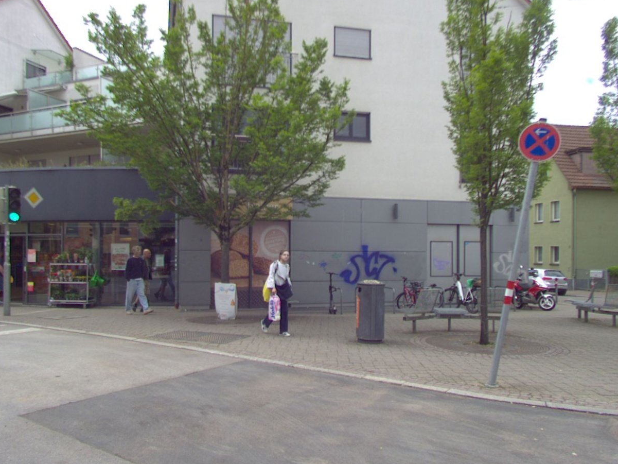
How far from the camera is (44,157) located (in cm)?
2561

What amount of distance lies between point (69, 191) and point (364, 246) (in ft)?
32.8

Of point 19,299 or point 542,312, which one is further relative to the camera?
point 19,299

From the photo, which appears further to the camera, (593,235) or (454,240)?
(593,235)

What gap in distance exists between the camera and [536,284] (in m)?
16.6

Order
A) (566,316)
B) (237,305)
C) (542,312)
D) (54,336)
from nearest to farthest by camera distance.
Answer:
(54,336)
(237,305)
(566,316)
(542,312)

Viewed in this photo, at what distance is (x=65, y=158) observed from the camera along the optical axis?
25.1 metres

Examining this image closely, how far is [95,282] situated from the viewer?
52.8 feet

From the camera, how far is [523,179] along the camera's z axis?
836cm

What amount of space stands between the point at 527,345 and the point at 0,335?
9871 millimetres

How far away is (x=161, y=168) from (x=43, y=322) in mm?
4670

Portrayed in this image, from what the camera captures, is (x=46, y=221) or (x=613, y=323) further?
(x=46, y=221)

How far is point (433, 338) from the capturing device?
955 cm

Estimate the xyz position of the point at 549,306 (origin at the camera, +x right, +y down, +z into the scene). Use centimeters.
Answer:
(739, 223, 1637)

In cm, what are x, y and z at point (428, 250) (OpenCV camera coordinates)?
(419, 63, 1841)

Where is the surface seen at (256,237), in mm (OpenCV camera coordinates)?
(-1728, 171, 16649)

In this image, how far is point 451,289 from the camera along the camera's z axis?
16.2m

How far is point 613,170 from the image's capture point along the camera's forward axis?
1259 centimetres

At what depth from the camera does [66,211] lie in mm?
16561

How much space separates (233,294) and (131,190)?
6712mm

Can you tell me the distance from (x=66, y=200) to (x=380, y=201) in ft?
34.6

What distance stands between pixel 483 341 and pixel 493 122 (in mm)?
3532

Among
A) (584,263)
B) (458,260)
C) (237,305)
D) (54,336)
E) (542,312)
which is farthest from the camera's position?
(584,263)
